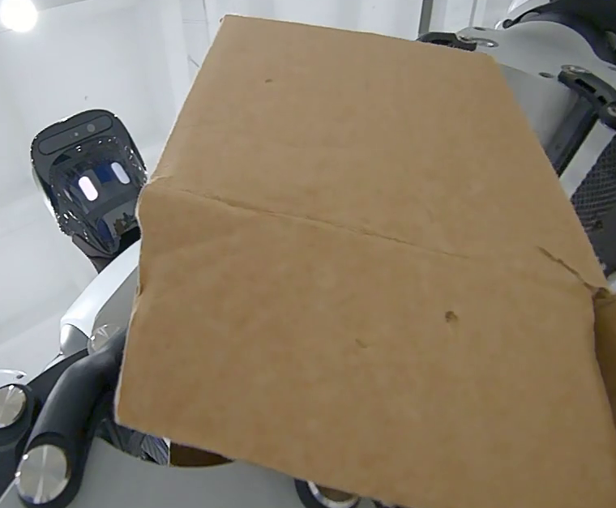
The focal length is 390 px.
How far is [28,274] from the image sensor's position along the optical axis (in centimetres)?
339.9

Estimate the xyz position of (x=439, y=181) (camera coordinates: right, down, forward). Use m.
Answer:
(0.023, -0.013, 0.076)

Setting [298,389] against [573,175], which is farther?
[573,175]

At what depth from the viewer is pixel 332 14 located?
390.7 centimetres

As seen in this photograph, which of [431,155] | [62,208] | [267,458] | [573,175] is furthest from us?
[62,208]

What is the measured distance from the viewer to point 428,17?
15.880ft

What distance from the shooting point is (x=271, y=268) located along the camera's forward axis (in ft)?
0.204

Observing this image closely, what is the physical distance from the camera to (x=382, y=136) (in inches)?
3.13

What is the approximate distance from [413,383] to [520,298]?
0.022 meters

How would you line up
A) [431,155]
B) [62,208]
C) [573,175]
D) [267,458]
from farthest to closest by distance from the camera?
1. [62,208]
2. [573,175]
3. [431,155]
4. [267,458]

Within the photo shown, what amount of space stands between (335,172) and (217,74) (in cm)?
3.6

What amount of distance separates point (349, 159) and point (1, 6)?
3490mm

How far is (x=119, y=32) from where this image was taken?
275.6cm

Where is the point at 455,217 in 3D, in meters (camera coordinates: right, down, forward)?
(0.024, -0.006, 0.072)

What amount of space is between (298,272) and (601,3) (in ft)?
0.748

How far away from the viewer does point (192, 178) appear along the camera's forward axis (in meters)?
0.060

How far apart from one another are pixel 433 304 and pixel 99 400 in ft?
0.201

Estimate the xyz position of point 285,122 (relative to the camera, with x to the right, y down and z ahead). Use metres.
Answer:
(-0.005, -0.025, 0.075)

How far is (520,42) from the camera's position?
18.2 centimetres

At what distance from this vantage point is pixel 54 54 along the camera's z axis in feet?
8.365

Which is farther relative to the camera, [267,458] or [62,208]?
[62,208]

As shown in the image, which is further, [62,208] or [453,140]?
[62,208]

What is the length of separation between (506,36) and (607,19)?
55 millimetres
